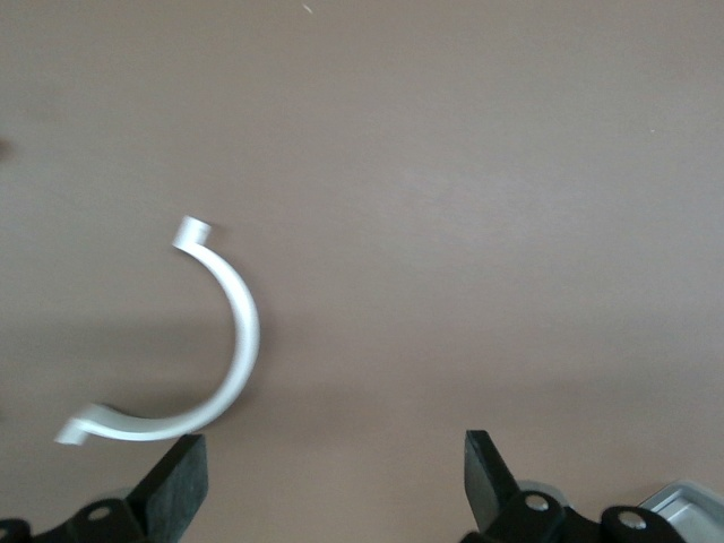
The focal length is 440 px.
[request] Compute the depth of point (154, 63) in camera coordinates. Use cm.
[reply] Point (154, 63) appears at a camera distance of 34.2 cm.
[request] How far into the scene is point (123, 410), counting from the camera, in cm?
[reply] In camera coordinates, point (123, 410) has a depth of 35.1 cm.
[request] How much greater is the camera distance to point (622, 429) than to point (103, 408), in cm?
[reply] Relative to the camera, point (622, 429) is deeper than point (103, 408) by 6.2 cm.
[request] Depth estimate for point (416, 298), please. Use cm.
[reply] The camera sees point (416, 298) at a depth of 37.7 cm.
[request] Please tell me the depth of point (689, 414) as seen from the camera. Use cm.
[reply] The camera is separated from point (689, 414) by 41.5 cm.
